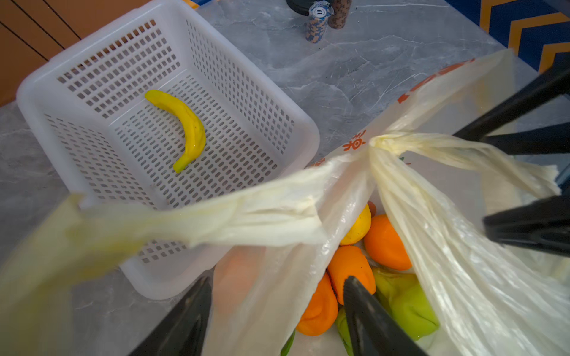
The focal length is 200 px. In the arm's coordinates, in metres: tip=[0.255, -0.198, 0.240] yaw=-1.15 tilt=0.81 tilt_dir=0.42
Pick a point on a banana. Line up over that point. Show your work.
Banana: at (163, 100)
Going straight down, the gripper lands at: (275, 263)
Gap right in the picture ≈ -0.190 m
Gap up in the picture ≈ 0.244 m
Picture right, in the arm's axes = (cos(yaw), sin(yaw)) = (cos(-1.15), sin(-1.15)) = (0.408, -0.913)
Picture up, in the arm's axes = (-sin(yaw), cos(yaw)) = (0.913, 0.408)
Move = gap right × picture right + gap up × picture up = -0.190 × (0.408, -0.913) + 0.244 × (0.913, 0.408) = (0.145, 0.273) m
New position = tip + move = (0.255, -0.198) + (0.145, 0.273) = (0.400, 0.075) m
Distance to move = √(0.145² + 0.273²) = 0.309 m
Lined up to begin with (within 0.02 m)? 0.309 ≥ 0.02, so no
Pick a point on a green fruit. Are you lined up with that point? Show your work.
Green fruit: at (400, 293)
Going straight down, the gripper lands at: (275, 263)
Gap right in the picture ≈ 0.158 m
Gap up in the picture ≈ -0.031 m
Picture right, in the arm's axes = (cos(yaw), sin(yaw)) = (cos(-1.15), sin(-1.15)) = (0.408, -0.913)
Picture up, in the arm's axes = (-sin(yaw), cos(yaw)) = (0.913, 0.408)
Move = gap right × picture right + gap up × picture up = 0.158 × (0.408, -0.913) + (-0.031) × (0.913, 0.408) = (0.036, -0.157) m
New position = tip + move = (0.255, -0.198) + (0.036, -0.157) = (0.291, -0.355) m
Distance to move = √(0.036² + (-0.157)²) = 0.161 m
Lined up (within 0.02 m)? 0.161 ≥ 0.02, so no
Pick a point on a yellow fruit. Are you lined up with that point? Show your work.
Yellow fruit: at (361, 226)
Going straight down, the gripper lands at: (275, 263)
Gap right in the picture ≈ 0.113 m
Gap up in the picture ≈ 0.045 m
Picture right, in the arm's axes = (cos(yaw), sin(yaw)) = (cos(-1.15), sin(-1.15)) = (0.408, -0.913)
Picture up, in the arm's axes = (-sin(yaw), cos(yaw)) = (0.913, 0.408)
Move = gap right × picture right + gap up × picture up = 0.113 × (0.408, -0.913) + 0.045 × (0.913, 0.408) = (0.087, -0.085) m
New position = tip + move = (0.255, -0.198) + (0.087, -0.085) = (0.342, -0.283) m
Distance to move = √(0.087² + (-0.085)²) = 0.122 m
Lined up (within 0.02 m)? 0.122 ≥ 0.02, so no
